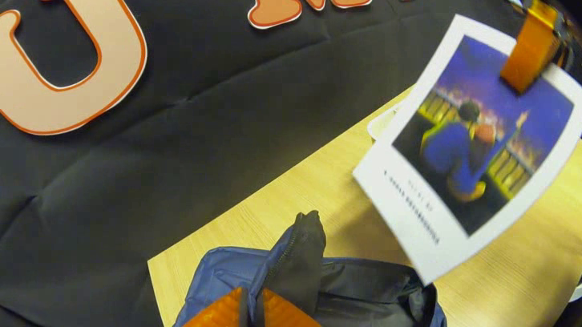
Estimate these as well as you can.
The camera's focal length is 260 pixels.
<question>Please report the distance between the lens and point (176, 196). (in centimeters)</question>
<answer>49.4 centimeters</answer>
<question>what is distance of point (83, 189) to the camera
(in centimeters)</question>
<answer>35.6 centimeters</answer>
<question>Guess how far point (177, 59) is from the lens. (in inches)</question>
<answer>13.6 inches</answer>
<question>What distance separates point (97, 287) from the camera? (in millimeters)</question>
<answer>389 millimeters</answer>
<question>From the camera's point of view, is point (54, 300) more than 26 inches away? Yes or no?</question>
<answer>No</answer>
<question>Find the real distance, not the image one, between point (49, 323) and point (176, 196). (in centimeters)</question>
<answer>46.9 centimeters</answer>
